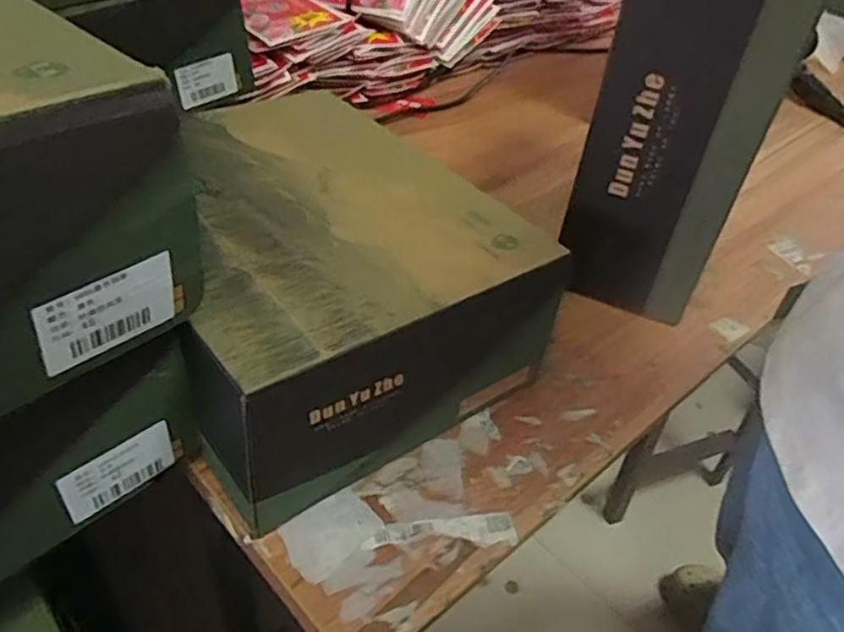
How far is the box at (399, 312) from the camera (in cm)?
53.1
